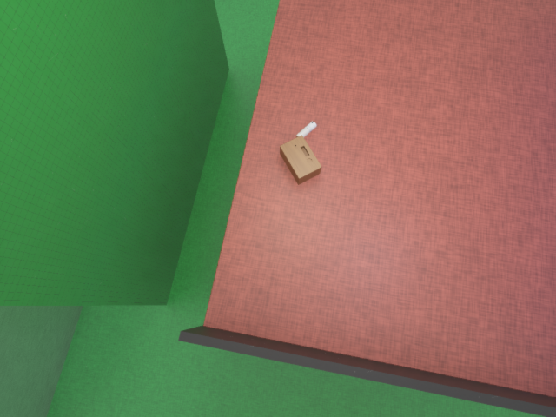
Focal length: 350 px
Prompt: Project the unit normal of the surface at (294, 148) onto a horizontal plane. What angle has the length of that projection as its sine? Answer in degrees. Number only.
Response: 0

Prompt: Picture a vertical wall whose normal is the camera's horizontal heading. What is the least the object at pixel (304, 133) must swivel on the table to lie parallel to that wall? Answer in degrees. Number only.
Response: 43

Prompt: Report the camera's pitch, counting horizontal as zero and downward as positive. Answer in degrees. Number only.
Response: 74

